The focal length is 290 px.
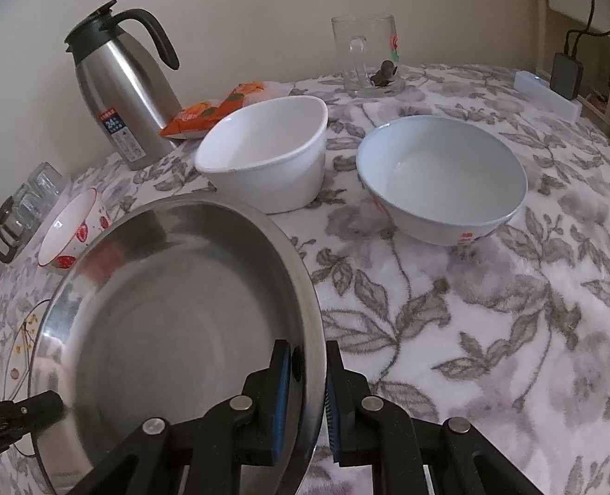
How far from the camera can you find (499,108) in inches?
10.87

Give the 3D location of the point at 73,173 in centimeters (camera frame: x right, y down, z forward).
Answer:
(-59.3, -21.0, 53.7)

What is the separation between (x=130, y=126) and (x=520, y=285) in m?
0.475

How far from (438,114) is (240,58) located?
350 mm

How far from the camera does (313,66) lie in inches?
17.26

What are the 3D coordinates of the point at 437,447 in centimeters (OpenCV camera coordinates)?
(3.7, 5.4, 5.8)

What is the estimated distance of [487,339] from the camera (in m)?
0.138

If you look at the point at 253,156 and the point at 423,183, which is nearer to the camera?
the point at 423,183

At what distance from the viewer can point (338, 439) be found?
6.5 centimetres

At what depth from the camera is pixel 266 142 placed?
27.2 centimetres

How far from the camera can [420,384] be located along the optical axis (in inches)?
5.31

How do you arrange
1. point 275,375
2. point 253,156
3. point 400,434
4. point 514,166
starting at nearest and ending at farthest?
point 400,434, point 275,375, point 514,166, point 253,156

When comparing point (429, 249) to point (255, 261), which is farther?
point (429, 249)

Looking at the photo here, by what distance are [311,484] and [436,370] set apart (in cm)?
9.4

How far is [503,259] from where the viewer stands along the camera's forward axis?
16.4 centimetres

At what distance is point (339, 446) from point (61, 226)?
0.405 meters

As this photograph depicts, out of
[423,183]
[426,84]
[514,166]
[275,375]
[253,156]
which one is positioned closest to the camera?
[275,375]

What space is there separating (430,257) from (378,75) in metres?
0.268

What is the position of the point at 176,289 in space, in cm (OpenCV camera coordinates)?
(-8.8, 2.7, 18.0)

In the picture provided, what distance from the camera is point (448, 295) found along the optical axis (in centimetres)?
16.1

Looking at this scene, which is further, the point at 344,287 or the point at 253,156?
the point at 253,156

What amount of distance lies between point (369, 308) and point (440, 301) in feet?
0.151

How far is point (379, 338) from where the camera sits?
0.515ft
